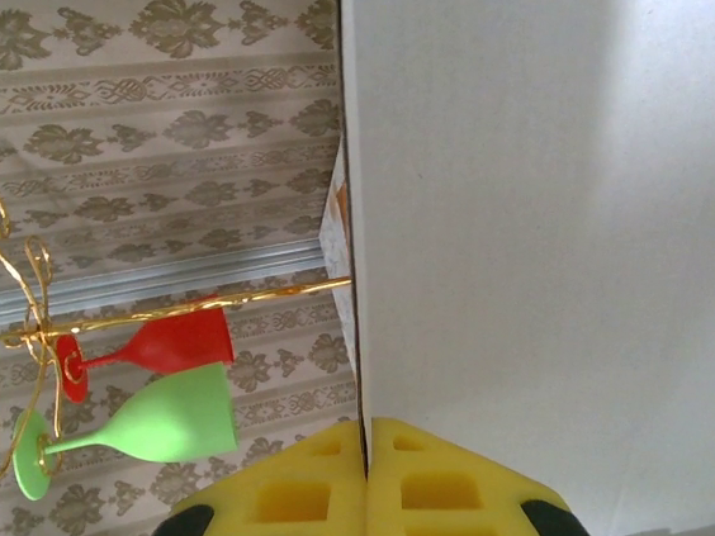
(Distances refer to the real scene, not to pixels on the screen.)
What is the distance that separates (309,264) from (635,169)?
77.2cm

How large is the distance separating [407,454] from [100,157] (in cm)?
56.1

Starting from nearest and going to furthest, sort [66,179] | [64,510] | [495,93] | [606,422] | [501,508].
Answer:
[501,508], [495,93], [606,422], [66,179], [64,510]

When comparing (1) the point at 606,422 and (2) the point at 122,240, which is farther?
(2) the point at 122,240

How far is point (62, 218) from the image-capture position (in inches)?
24.70

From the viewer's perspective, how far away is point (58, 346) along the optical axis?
0.50 m

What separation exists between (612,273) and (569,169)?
3.3cm

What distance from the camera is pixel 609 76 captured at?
0.12 metres

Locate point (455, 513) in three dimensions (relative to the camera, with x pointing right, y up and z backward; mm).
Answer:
(12, -31, -62)

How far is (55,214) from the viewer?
2.012ft

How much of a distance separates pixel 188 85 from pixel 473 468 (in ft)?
1.57

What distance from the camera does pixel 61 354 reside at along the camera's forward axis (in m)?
0.50

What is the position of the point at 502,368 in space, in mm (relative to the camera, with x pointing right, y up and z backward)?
(41, -28, -140)

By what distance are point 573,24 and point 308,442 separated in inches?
4.45

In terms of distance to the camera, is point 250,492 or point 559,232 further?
point 559,232

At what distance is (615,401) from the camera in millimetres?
152

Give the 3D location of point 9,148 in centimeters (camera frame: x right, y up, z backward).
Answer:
(-34.7, 11.9, -48.7)

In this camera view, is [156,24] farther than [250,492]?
Yes

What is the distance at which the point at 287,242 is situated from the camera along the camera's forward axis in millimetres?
871

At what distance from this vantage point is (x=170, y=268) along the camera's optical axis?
82.3 centimetres

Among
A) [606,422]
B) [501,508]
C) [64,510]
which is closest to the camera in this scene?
[501,508]

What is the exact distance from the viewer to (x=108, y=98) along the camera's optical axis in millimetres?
457

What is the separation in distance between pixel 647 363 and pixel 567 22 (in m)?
0.10
